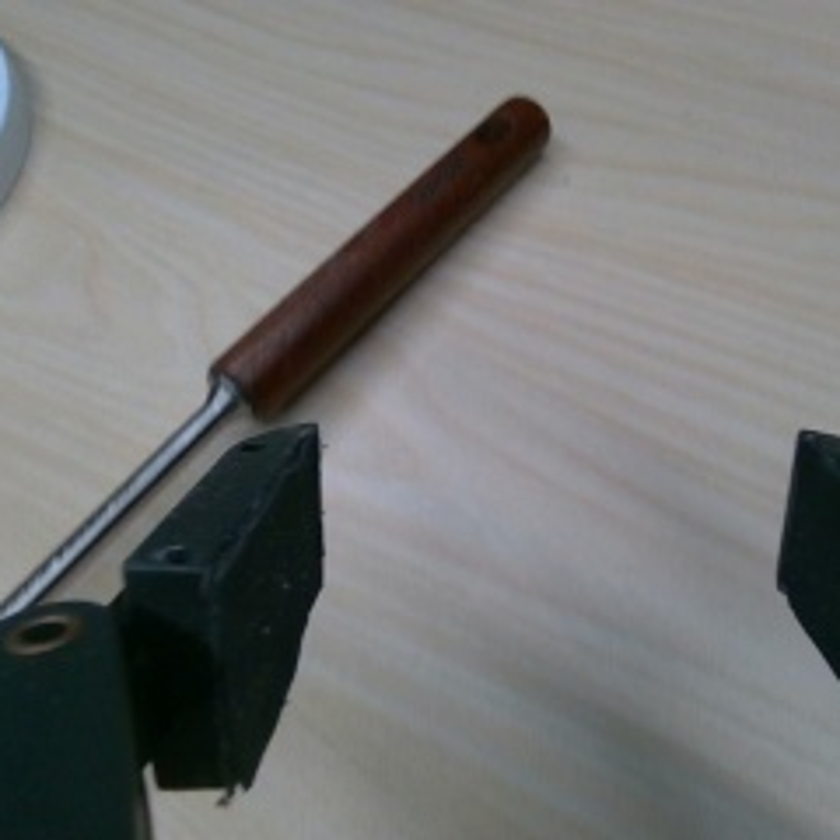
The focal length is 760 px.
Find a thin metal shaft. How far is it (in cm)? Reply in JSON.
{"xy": [64, 558], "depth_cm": 16.3}
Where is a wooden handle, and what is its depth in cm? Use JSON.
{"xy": [341, 295], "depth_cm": 18.5}
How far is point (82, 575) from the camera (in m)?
0.16
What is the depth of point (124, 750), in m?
0.05
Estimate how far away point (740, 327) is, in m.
0.19
